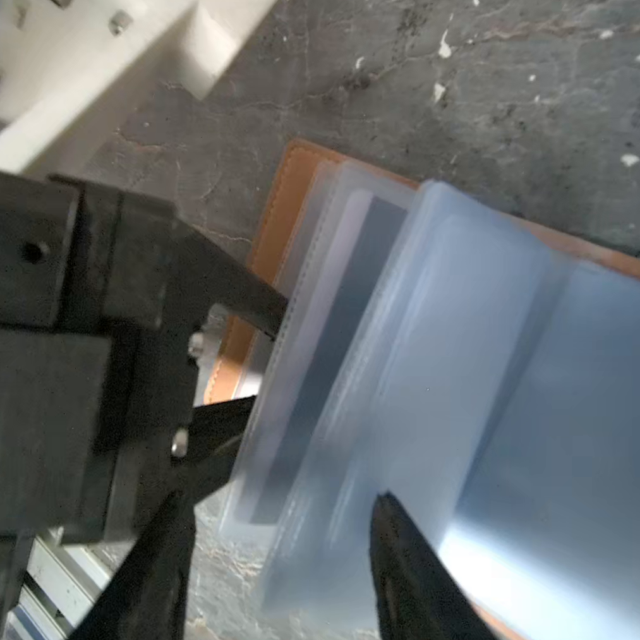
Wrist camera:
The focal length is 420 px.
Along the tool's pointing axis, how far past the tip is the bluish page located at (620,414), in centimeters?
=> Approximately 2.1cm.
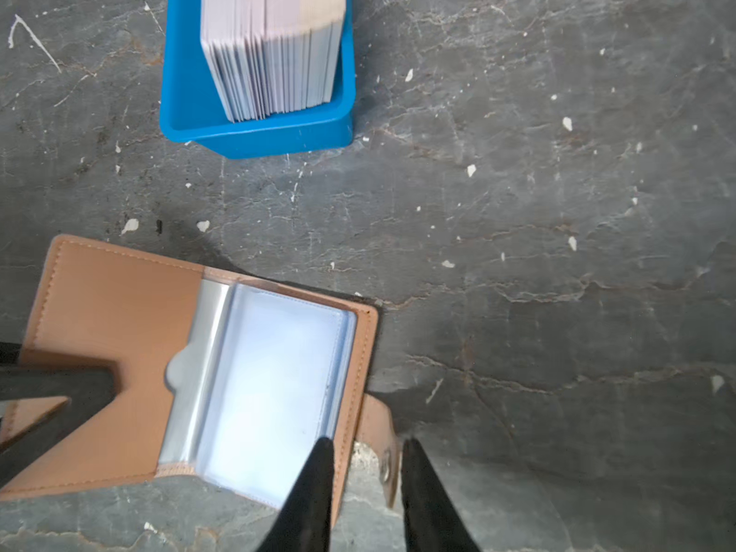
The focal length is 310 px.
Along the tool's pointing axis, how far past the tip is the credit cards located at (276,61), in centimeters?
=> Approximately 10.8cm.
